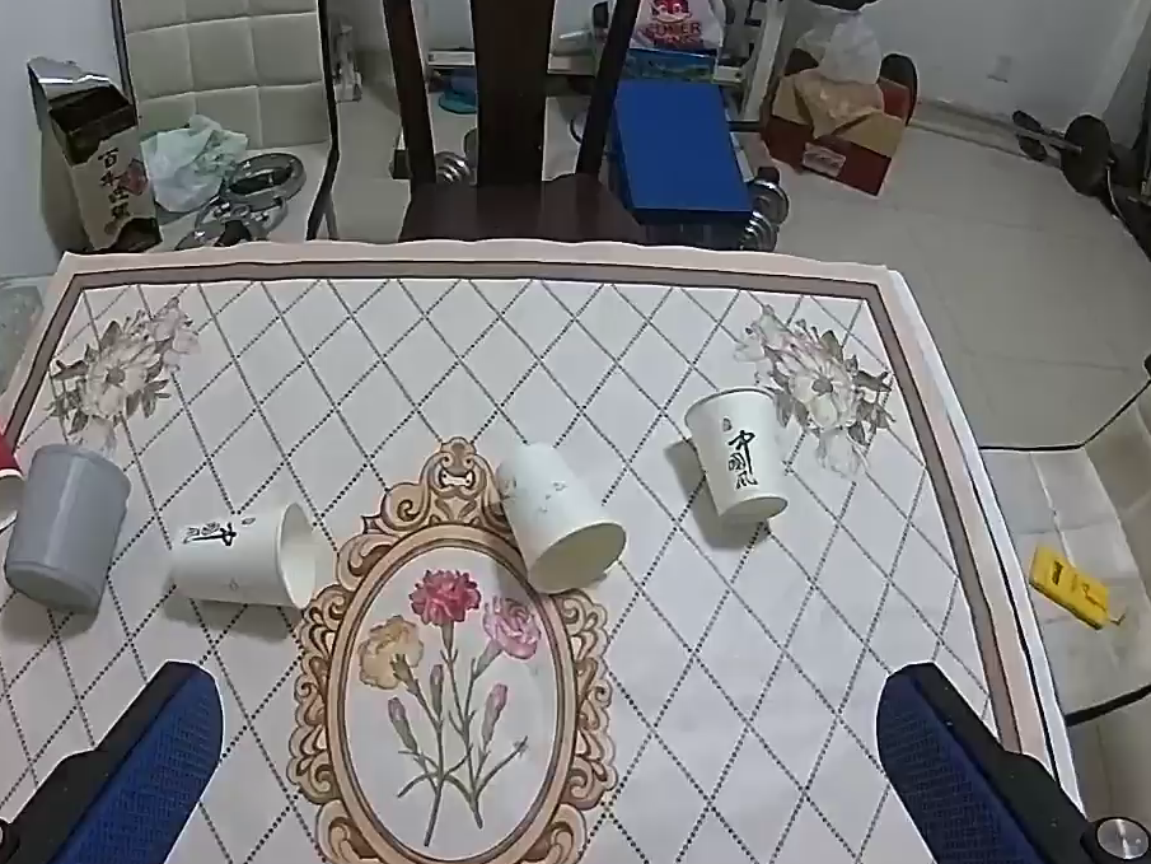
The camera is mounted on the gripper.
Between the grey cup at (71, 507) and the plain white cup at (566, 536), how far is it?
1. 80.7 centimetres
2. 53.1 centimetres
3. 23.1 centimetres
4. 35.0 centimetres
Answer: 4
For my lab report, what is the width of the plain white cup at (566, 536)?
1. 2.9 centimetres
2. 1.4 centimetres
3. 6.2 centimetres
4. 0.6 centimetres
Answer: 3
depth of the plain white cup at (566, 536)
1. 107.5 centimetres
2. 49.8 centimetres
3. 23.1 centimetres
Answer: 2
What's your best estimate of how long the plain white cup at (566, 536) is?
1. 2.4 centimetres
2. 10.3 centimetres
3. 4.9 centimetres
Answer: 2
